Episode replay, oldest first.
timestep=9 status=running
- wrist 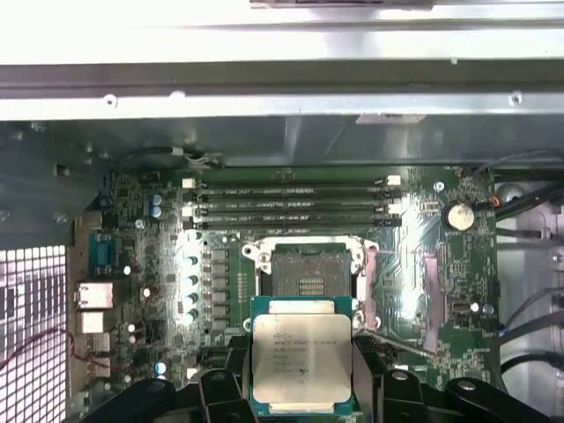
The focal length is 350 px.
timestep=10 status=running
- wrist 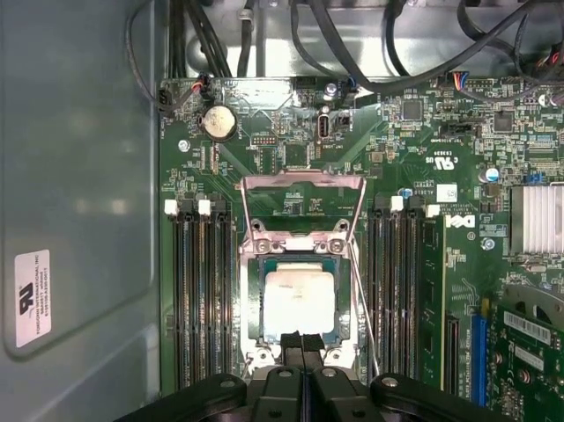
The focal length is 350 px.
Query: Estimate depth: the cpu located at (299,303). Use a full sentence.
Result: The scene depth at the cpu located at (299,303) is 21.8 cm.
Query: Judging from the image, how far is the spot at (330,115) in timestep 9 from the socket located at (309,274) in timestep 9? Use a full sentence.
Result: The actual distance between the spot at (330,115) in timestep 9 and the socket located at (309,274) in timestep 9 is close to 16.1 cm.
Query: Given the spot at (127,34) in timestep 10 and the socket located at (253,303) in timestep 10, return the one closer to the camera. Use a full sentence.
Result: Of the spot at (127,34) in timestep 10 and the socket located at (253,303) in timestep 10, the shallower in depth is the spot at (127,34) in timestep 10.
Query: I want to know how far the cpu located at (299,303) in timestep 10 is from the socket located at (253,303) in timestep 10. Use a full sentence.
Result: The direct distance between the cpu located at (299,303) in timestep 10 and the socket located at (253,303) in timestep 10 works out to 3.0 cm.
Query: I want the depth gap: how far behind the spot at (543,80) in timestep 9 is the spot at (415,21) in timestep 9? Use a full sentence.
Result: The difference in camera distance, the spot at (415,21) in timestep 9 minus the spot at (543,80) in timestep 9, is 17.2 cm.
